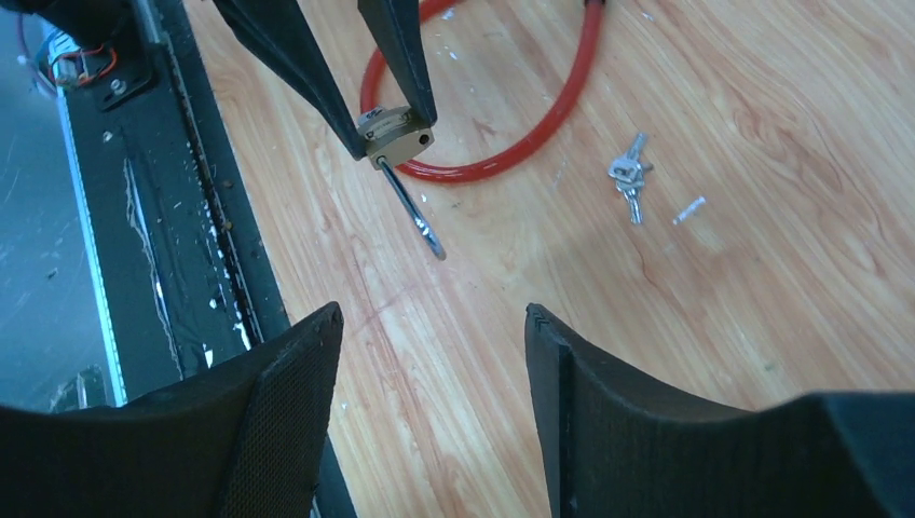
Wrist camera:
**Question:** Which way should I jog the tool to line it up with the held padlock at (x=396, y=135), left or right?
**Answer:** Confirmed: left.

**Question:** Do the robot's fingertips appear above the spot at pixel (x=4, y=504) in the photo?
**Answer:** Yes.

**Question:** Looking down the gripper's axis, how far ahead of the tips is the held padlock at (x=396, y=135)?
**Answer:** Estimated 8.7 cm.

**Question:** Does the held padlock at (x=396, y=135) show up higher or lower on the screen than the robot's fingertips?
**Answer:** In the image, the held padlock at (x=396, y=135) appears higher than the robot's fingertips.

